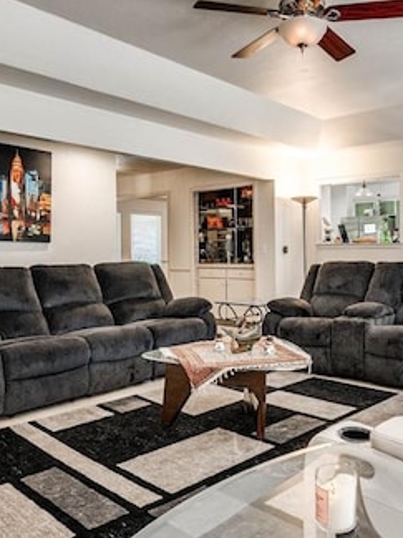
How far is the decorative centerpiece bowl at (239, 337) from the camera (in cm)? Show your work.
Edges: (216, 335), (262, 336)
Actual size ≈ 29.8 cm
Apparent size = √((262 - 216)² + (336 - 335)²) = 46 px
Focal length ≈ 510 px
Depth = focal length × actual size / apparent size = 510 × 29.8 / 46 = 330.4 cm
